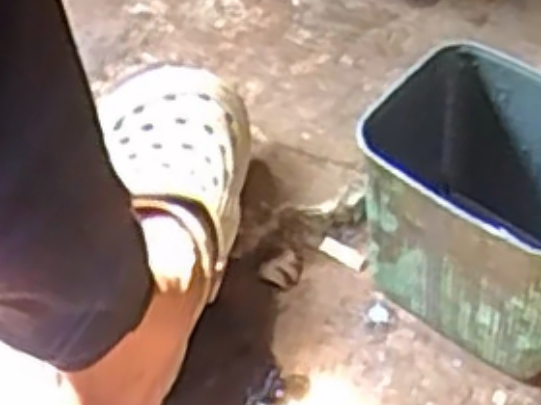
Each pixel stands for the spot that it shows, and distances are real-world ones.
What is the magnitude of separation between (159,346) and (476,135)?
0.263m

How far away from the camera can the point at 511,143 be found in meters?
0.725

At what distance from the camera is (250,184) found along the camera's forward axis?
32.88 inches

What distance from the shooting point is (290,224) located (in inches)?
31.64

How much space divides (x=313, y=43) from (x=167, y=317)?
36.9 cm

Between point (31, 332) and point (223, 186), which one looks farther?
point (223, 186)

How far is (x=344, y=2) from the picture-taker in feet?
3.148

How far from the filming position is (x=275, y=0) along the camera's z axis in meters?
0.977

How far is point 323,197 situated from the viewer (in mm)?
820

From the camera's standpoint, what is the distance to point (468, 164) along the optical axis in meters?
0.754

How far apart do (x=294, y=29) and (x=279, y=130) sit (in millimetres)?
116

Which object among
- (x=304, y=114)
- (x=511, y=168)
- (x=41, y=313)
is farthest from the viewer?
(x=304, y=114)

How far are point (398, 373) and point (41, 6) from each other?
1.322ft

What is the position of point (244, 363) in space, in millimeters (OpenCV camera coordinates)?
(-18, 114, 766)

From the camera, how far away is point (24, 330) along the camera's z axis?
54.4 centimetres

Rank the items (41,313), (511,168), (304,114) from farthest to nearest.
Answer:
(304,114) → (511,168) → (41,313)

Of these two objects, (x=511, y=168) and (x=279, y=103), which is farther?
(x=279, y=103)

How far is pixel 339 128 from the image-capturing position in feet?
2.843

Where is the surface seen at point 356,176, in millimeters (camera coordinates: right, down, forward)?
(66, -20, 827)

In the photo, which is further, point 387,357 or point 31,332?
point 387,357

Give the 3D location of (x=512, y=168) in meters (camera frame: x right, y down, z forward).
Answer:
(0.166, -0.023, 0.735)

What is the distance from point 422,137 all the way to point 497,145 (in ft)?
0.182

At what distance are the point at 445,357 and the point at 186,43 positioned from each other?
1.210ft
